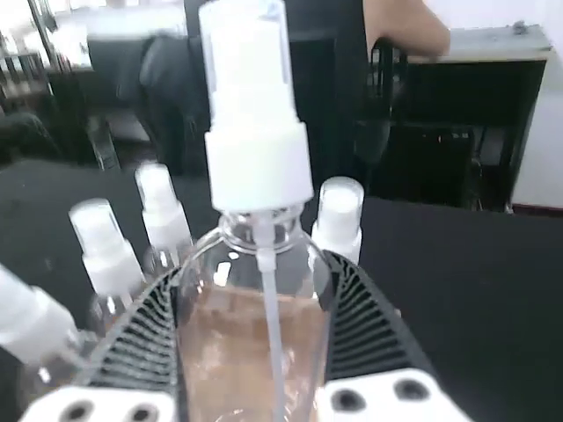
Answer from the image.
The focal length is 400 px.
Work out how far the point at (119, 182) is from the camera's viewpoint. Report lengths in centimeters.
55.4

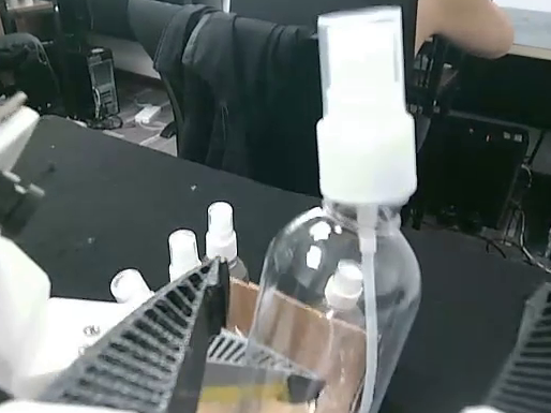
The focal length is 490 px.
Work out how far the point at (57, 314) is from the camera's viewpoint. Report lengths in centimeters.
16.2

